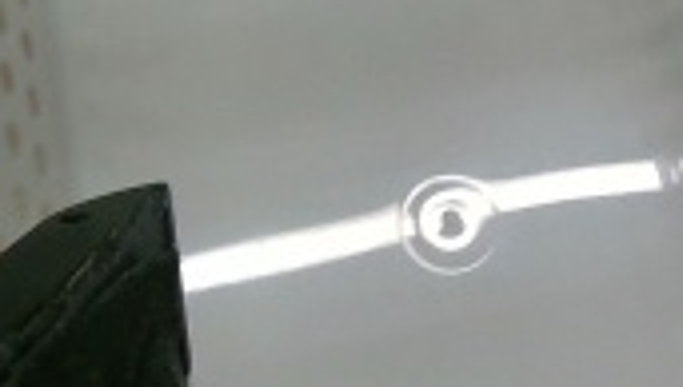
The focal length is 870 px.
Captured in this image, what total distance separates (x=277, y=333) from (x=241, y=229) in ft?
0.10

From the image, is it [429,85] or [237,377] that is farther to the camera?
[429,85]

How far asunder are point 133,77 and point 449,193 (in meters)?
0.09

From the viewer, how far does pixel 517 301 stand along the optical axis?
23.0 centimetres

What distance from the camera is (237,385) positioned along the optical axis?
22.6 centimetres

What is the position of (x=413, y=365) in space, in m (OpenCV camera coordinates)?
(0.019, 0.045, 0.226)

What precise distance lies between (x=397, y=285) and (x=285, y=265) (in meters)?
0.03

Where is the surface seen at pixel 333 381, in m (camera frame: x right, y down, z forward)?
(-0.001, 0.048, 0.226)

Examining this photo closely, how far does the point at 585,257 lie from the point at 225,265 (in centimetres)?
9.7

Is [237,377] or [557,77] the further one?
[557,77]

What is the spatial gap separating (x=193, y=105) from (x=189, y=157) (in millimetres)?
15

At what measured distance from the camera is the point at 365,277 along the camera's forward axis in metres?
0.23

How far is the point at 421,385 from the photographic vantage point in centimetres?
22.5

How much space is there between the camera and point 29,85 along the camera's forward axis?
227 mm

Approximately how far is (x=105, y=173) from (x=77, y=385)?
170 mm

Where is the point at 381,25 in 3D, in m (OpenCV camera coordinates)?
(0.012, -0.048, 0.252)

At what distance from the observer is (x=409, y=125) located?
0.24m

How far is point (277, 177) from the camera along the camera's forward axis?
0.24 metres

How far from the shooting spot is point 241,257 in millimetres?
235

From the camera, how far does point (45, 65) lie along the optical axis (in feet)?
0.79
